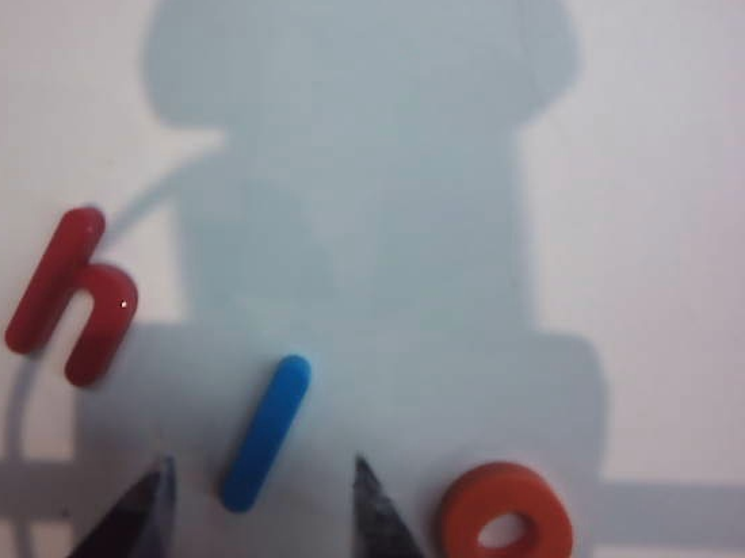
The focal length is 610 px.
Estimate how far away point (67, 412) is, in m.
0.128
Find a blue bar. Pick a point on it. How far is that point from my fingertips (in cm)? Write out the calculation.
Where the fingertips would meet: at (261, 470), depth ≈ 9.6 cm
Blue bar: at (266, 430), depth ≈ 12.2 cm
Forward = object depth - fingertip depth = 12.2 - 9.6 = 2.6 cm
Right of the fingertips ≈ -0.2 cm
Down from the fingertips ≈ 0.2 cm
Total distance = sqrt(forward^2 + right^2 + down^2) = sqrt(2.6^2 + (-0.2)^2 + 0.2^2) = 2.6 cm
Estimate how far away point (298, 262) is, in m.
0.123
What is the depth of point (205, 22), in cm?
12.2
